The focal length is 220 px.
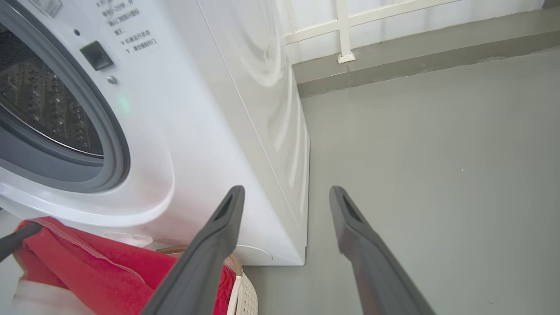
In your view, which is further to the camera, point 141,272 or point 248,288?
point 248,288

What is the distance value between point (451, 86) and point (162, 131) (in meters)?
0.989

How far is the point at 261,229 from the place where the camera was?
1.173 feet

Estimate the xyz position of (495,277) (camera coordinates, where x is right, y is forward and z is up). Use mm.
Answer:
(387, 364, -180)

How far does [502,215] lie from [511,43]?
2.678 feet

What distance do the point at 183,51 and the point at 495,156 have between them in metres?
0.724

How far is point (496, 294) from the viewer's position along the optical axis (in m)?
0.348

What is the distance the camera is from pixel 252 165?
0.260 metres

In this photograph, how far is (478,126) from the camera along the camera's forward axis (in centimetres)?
61.0

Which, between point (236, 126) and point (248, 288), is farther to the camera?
point (248, 288)

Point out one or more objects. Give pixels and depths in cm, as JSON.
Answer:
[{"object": "grey skirting", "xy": [415, 48], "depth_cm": 91.2}]

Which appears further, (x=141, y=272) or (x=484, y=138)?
(x=484, y=138)

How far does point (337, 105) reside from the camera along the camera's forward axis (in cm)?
91.4

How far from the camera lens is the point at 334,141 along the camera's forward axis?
75.2 cm

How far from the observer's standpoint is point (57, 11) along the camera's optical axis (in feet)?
0.548

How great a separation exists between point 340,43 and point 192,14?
1009mm

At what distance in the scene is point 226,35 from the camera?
0.757ft

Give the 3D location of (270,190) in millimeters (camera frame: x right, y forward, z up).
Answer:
(-14, 307, -20)
